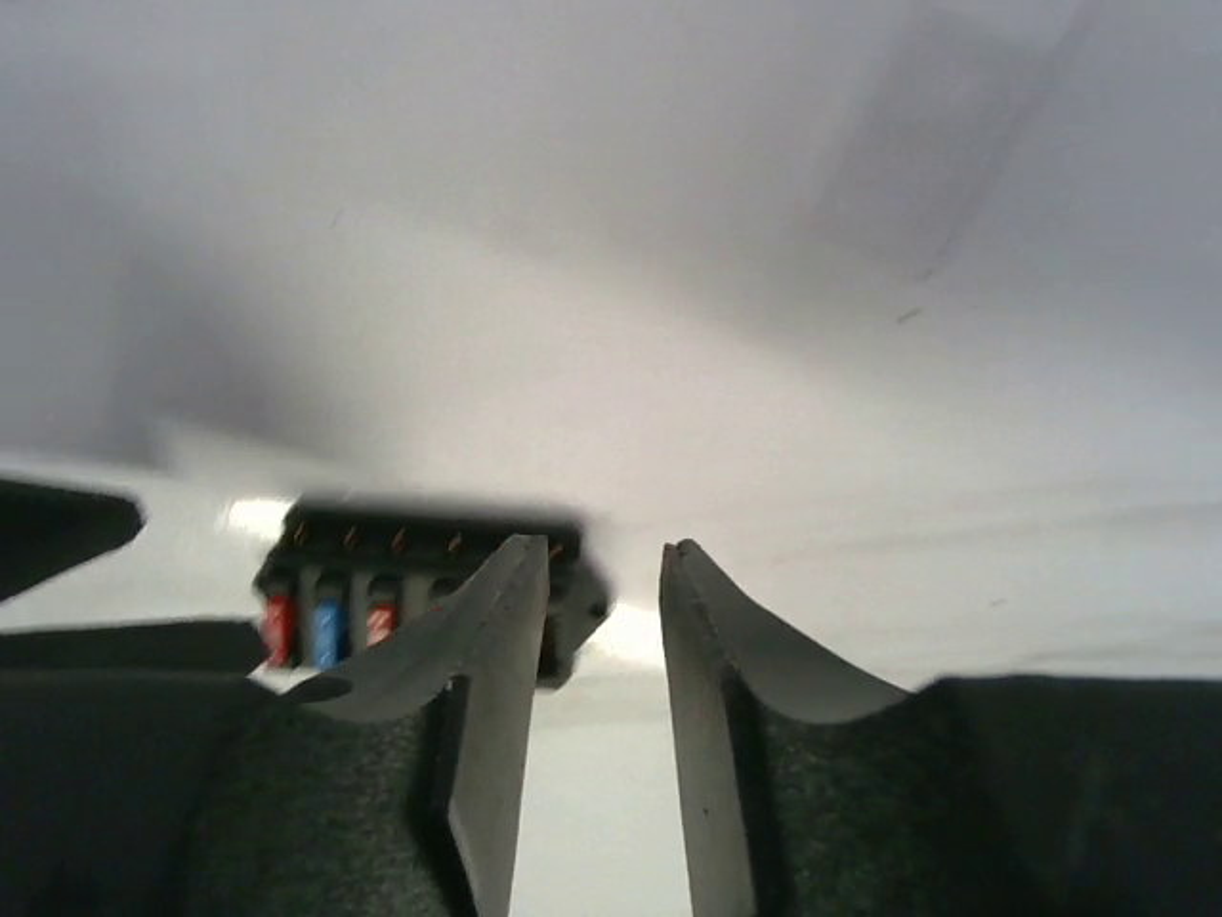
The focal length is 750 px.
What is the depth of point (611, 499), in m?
0.236
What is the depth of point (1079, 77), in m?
0.198
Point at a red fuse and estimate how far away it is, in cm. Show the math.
Pixel: (281, 610)
Endpoints: (280, 595), (280, 665)
Size in the image = 665 - 595 = 70 px
Actual size ≈ 2.1 cm
Distance from the camera = focal length · actual size / size in the image = 750 · 2.1 / 70 = 22.5 cm
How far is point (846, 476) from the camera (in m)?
0.233
